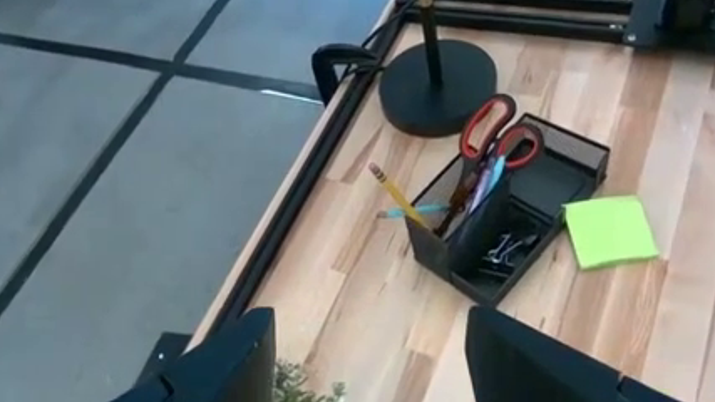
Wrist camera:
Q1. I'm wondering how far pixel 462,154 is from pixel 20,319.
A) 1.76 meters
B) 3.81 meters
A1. A

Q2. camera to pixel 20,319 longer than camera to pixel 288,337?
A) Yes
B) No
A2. A

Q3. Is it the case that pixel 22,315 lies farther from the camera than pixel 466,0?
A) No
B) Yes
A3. B

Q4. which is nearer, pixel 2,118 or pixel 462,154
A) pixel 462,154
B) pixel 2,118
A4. A

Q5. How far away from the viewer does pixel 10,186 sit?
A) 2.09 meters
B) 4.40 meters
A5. A

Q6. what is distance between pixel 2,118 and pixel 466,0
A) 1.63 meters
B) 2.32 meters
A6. B

